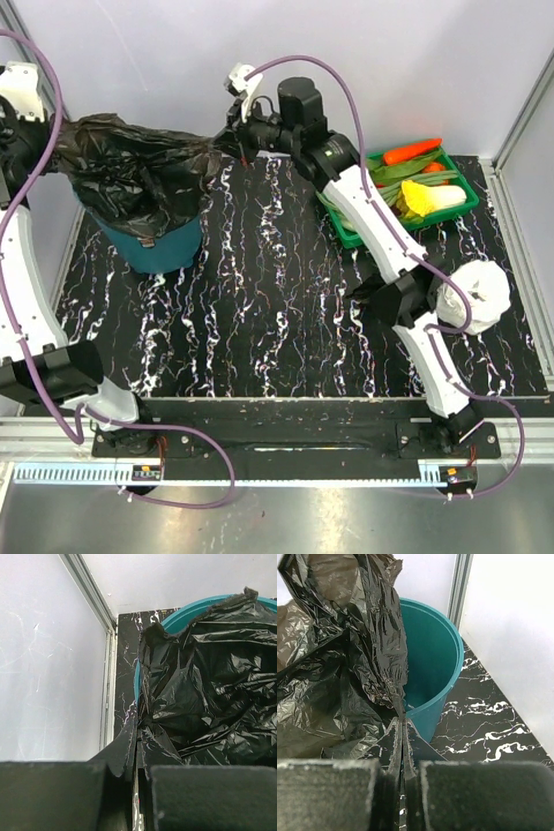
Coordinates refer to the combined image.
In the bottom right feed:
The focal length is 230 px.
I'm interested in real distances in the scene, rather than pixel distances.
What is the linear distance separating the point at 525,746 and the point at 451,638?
13.37 inches

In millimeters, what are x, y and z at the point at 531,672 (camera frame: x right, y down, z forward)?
(248, -42, 495)

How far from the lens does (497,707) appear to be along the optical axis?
589 mm

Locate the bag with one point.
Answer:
(328,669)

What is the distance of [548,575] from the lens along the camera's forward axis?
0.390 meters

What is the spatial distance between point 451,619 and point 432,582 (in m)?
0.144

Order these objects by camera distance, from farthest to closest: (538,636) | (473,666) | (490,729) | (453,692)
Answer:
(473,666) → (453,692) → (490,729) → (538,636)

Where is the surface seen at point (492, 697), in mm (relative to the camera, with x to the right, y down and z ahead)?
(205, 13, 607)

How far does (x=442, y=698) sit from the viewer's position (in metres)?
0.285

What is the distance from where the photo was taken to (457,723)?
1.832 ft

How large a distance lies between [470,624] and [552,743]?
37.8cm

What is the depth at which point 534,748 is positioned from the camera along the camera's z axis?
1.728 ft

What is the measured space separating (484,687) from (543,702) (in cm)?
16.4

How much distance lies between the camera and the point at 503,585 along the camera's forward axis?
19.36 inches

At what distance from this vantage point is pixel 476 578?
1.871 ft

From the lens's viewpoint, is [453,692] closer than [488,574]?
No

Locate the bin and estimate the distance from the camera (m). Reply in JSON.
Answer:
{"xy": [429, 669], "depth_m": 0.455}

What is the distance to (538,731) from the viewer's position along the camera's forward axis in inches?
20.83

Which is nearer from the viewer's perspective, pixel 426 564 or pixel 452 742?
pixel 452 742
